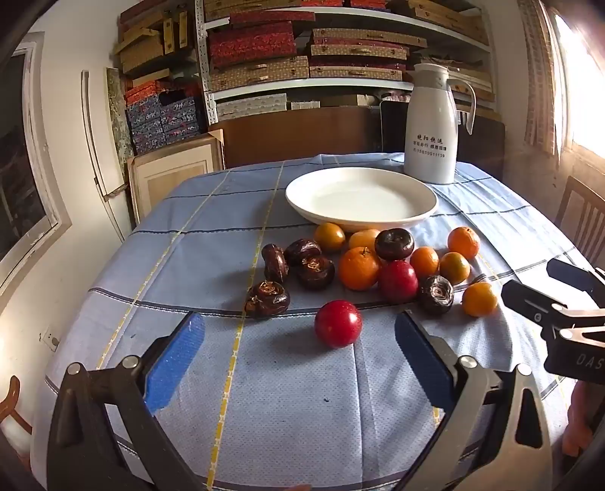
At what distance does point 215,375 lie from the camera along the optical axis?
0.167m

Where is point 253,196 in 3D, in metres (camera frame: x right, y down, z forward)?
(-0.094, -0.107, 0.468)

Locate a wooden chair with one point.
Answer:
(582, 219)

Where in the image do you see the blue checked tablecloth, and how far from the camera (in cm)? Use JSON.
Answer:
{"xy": [265, 397], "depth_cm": 15.0}

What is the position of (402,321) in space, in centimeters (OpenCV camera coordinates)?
(5.0, 3.5, 10.0)

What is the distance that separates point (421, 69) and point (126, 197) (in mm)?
1609

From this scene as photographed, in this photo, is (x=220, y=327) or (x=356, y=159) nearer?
(x=220, y=327)

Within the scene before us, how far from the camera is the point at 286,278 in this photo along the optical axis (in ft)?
0.815

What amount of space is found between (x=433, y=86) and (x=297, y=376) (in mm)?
595

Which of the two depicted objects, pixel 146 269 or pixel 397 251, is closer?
pixel 397 251

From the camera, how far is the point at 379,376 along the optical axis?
0.509 ft

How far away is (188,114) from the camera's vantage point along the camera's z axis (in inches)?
43.57

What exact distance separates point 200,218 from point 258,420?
14.45 inches

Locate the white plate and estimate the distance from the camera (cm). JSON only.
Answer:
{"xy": [361, 178], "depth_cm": 46.5}

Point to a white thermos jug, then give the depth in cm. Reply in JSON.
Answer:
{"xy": [431, 125], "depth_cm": 40.9}

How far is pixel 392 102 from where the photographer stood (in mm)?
976

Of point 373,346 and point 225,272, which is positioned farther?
point 225,272

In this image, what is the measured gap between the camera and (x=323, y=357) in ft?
0.582

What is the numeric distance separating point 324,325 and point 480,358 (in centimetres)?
15.0

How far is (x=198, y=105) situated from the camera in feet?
3.577

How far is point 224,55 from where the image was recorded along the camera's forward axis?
816 millimetres
